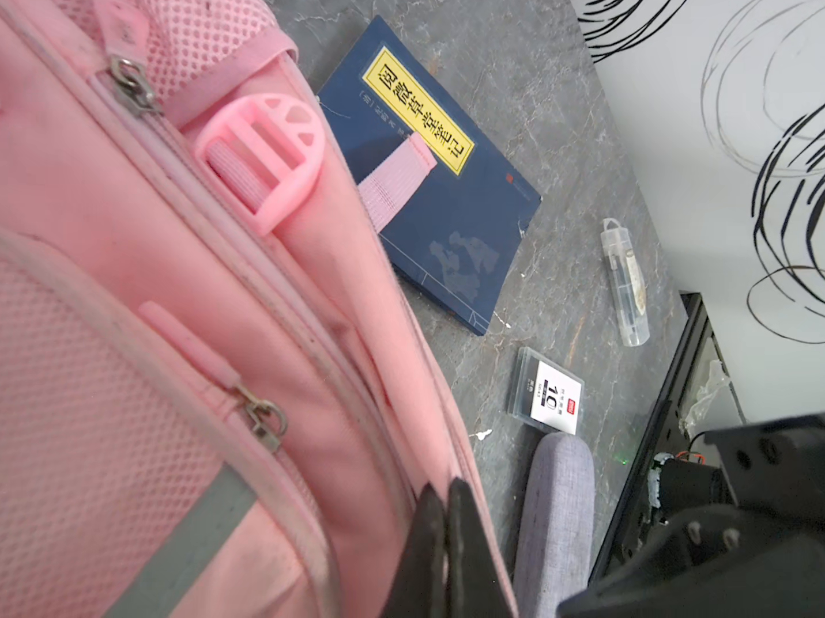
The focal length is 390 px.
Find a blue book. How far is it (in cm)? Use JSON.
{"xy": [437, 227], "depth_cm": 27.9}
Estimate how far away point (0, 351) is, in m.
0.09
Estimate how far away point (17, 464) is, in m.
0.10
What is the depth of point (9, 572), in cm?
9.2
